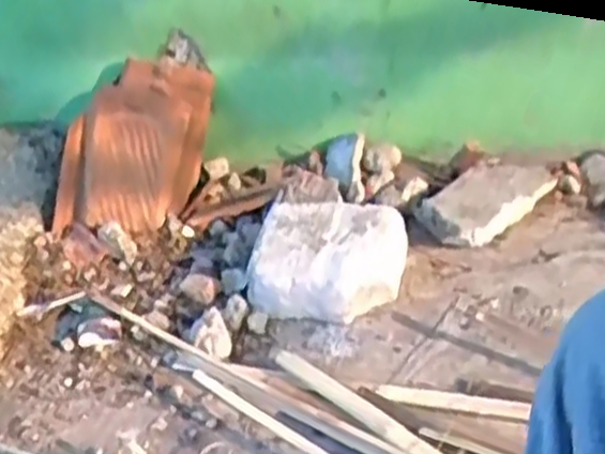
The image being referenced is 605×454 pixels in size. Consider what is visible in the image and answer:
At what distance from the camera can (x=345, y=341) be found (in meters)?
1.249

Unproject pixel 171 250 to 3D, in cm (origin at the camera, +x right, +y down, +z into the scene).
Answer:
(-23.9, 4.2, 148.5)

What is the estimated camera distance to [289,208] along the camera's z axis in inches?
56.51

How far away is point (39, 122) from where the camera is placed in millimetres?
1787

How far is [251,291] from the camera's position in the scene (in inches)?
51.56

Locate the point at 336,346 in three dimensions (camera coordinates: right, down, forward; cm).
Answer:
(5.2, 18.1, 123.8)

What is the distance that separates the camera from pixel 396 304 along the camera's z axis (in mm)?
1290

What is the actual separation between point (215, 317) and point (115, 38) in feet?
2.267

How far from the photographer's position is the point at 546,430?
1.576ft

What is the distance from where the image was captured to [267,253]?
51.82 inches

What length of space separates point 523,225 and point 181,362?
0.658 meters

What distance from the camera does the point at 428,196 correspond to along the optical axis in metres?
1.511

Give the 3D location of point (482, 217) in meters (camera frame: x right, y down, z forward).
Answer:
(0.323, -0.016, 1.477)

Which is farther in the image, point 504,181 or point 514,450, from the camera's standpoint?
point 504,181

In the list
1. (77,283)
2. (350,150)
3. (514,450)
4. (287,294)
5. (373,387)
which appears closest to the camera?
(514,450)

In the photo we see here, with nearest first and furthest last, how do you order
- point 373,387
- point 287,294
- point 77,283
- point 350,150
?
point 373,387, point 287,294, point 77,283, point 350,150

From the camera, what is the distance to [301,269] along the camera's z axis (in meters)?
1.283

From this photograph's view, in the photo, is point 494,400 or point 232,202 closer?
point 494,400

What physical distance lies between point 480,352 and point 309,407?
26.1cm

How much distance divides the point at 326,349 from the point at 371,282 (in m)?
0.137

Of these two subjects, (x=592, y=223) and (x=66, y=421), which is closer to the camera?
(x=66, y=421)

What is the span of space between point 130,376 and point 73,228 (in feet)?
1.291

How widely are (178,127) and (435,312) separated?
24.61 inches
